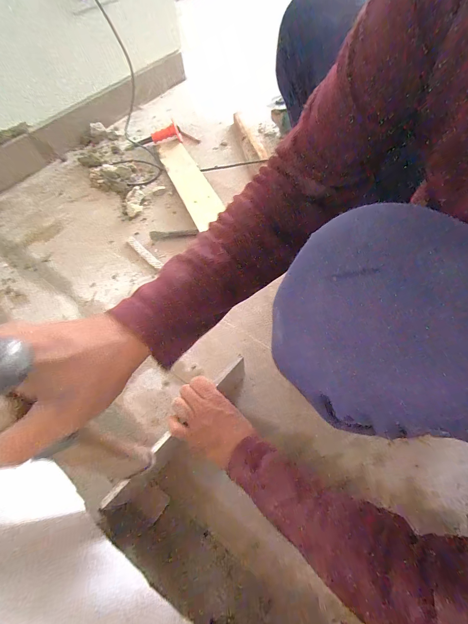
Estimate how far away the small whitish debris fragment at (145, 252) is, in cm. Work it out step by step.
Edges: (127, 239), (161, 268)
True size ≈ 11.2 cm
Size in pixels = √((161 − 127)² + (268 − 239)²) = 45 px
Focal length ≈ 260 px
Depth = focal length × true size ÷ size in pixels = 260 × 11.2 ÷ 45 = 64.7 cm
